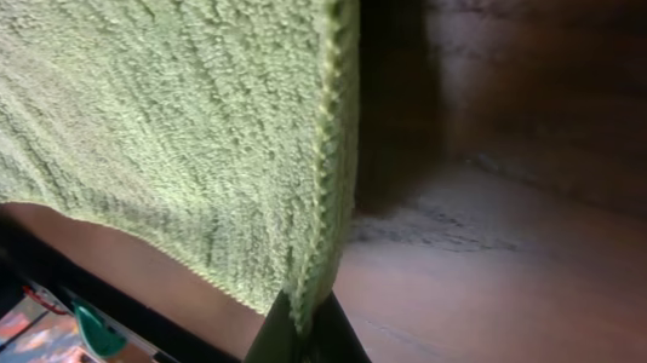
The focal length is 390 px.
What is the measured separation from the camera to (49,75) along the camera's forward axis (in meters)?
0.11

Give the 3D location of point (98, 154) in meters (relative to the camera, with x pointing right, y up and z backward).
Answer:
(-0.079, 0.010, -0.132)

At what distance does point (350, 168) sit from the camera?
2.83 inches

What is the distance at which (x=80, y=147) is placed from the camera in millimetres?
136

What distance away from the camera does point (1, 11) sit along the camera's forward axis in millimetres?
100

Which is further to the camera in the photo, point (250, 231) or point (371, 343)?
point (371, 343)

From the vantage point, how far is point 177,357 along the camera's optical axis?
28.2 centimetres

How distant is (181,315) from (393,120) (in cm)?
24.2

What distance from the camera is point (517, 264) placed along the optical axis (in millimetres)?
77

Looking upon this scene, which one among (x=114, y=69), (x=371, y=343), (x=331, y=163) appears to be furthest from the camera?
(x=371, y=343)

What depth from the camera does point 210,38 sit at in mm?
71

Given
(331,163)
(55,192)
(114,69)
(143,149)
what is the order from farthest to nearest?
(55,192) > (143,149) > (114,69) > (331,163)

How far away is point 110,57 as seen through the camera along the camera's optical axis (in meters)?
0.09

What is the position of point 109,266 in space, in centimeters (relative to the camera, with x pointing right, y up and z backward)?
(-15.7, -6.3, -28.0)

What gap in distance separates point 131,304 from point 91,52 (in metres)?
0.28

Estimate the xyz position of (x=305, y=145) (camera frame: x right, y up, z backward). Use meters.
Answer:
(-0.004, 0.007, -0.077)

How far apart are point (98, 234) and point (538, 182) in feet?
0.80

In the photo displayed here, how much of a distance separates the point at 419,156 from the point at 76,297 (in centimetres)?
36.6

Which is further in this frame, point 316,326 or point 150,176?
point 150,176

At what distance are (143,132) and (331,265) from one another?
65 millimetres

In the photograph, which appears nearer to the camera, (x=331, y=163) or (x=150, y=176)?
(x=331, y=163)

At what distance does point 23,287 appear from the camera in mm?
376

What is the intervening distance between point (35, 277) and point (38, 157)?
250mm
